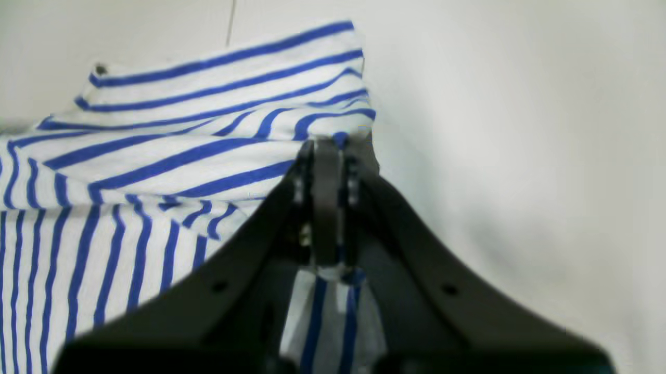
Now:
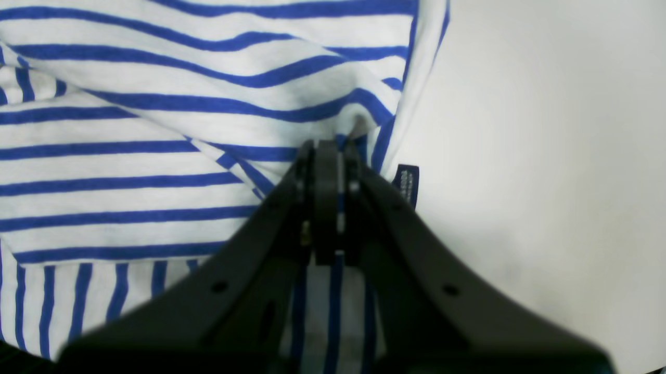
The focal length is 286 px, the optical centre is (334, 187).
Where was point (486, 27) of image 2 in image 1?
out of view
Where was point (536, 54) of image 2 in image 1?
out of view
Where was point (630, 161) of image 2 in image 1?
out of view
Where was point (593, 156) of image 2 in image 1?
out of view
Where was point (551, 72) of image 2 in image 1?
out of view
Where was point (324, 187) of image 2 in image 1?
moved
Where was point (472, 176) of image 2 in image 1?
out of view
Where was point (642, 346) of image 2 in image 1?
out of view
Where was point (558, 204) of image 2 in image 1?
out of view
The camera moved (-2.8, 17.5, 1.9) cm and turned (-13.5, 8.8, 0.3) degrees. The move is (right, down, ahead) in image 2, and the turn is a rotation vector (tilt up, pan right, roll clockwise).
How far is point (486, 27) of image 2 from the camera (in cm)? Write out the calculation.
Same point in image 1: out of view, so can't triangulate
Depth ≈ 15.0 cm
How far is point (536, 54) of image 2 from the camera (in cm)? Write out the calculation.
Same point in image 1: out of view, so can't triangulate
Depth ≈ 15.1 cm
